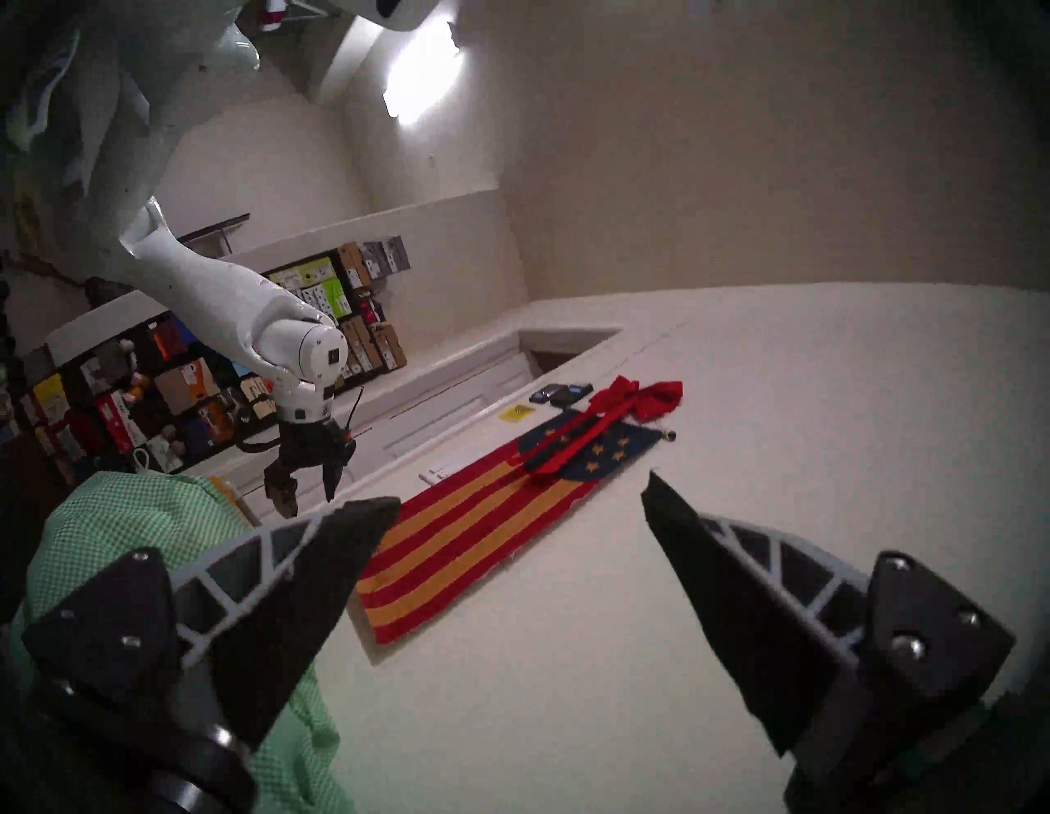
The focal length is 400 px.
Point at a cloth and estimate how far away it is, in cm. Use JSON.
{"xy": [461, 527], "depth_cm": 80.3}
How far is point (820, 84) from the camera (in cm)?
116.4
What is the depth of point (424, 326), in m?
2.444
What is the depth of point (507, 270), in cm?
279.0
